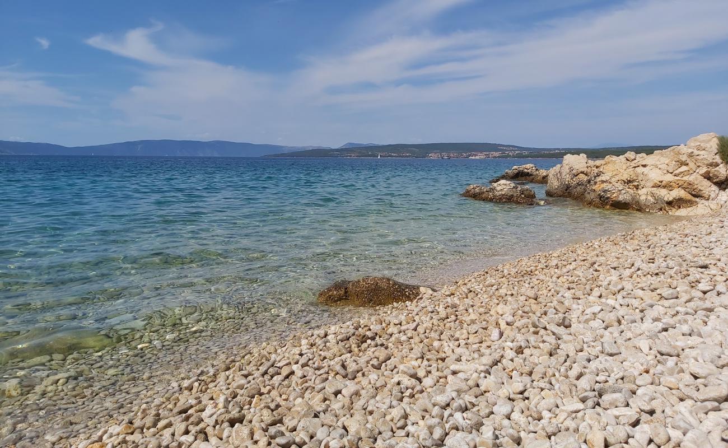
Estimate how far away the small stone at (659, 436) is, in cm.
300.8
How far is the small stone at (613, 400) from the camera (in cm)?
348.0
